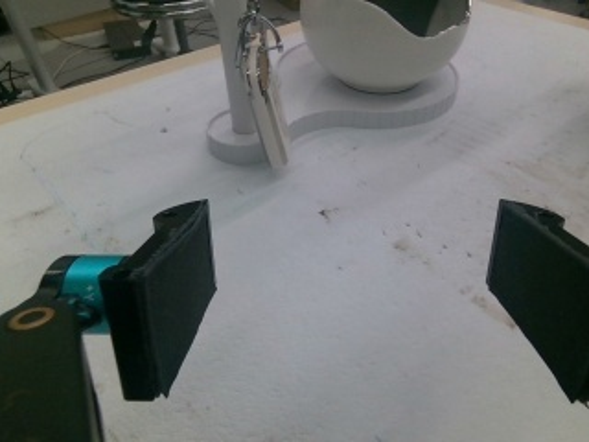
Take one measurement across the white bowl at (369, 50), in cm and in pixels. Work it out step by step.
True size ~ 11.6 cm
Edges: (308, 46), (459, 46)
Size in the image = 459 - 308 = 151 px
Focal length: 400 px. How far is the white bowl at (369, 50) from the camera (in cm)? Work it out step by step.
Depth = focal length * true size / size in the image = 400 * 11.6 / 151 = 30.7 cm
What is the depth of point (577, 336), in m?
0.074
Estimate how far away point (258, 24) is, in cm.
23.3
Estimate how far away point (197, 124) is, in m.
0.323
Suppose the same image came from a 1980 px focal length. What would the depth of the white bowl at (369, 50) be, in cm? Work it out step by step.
Depth = focal length * true size / size in the image = 1980 * 11.6 / 151 = 152.1 cm
